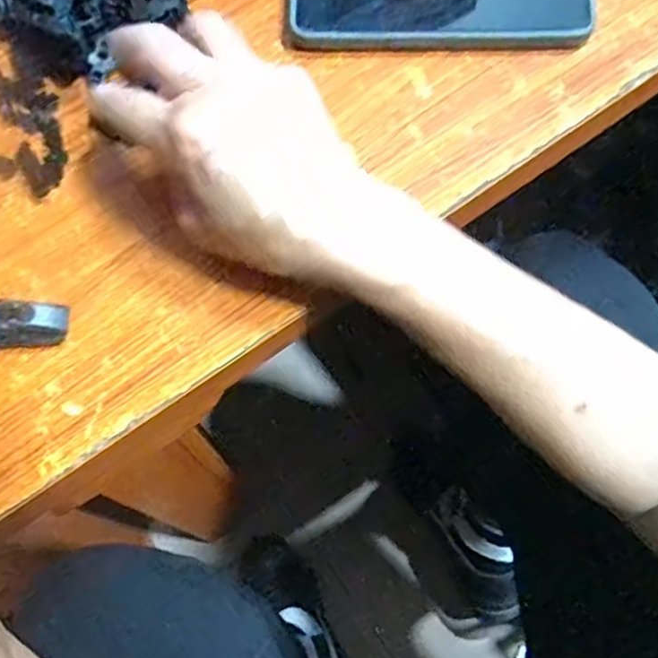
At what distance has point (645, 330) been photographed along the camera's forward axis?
748 millimetres

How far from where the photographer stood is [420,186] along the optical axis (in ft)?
1.255

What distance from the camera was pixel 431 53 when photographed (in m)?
0.412

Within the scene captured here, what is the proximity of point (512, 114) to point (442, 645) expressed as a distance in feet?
2.174

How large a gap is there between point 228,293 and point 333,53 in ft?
0.515

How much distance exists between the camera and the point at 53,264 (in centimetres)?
37.4

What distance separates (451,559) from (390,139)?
0.609 m

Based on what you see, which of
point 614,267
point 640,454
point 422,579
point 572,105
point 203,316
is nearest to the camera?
point 640,454

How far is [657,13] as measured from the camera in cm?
41.7

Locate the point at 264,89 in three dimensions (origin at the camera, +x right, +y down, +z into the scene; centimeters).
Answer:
(-2.9, -10.7, 32.9)

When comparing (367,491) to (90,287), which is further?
(367,491)

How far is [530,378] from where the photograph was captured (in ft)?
1.071

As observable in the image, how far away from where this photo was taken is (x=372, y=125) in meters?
0.402

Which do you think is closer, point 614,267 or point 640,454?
point 640,454

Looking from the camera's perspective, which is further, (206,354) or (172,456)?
(172,456)

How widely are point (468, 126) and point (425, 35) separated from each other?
6.1 cm

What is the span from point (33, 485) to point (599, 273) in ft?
2.005

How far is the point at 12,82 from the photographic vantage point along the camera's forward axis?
1.379 ft

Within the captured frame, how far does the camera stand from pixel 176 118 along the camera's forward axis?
0.311 m

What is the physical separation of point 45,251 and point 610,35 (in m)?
0.329

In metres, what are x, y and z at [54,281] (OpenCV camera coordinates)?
(-0.144, -0.024, 0.370)

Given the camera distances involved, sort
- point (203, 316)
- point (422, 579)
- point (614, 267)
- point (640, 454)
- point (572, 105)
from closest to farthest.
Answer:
point (640, 454), point (203, 316), point (572, 105), point (614, 267), point (422, 579)

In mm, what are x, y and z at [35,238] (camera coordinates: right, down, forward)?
(-158, -49, 382)
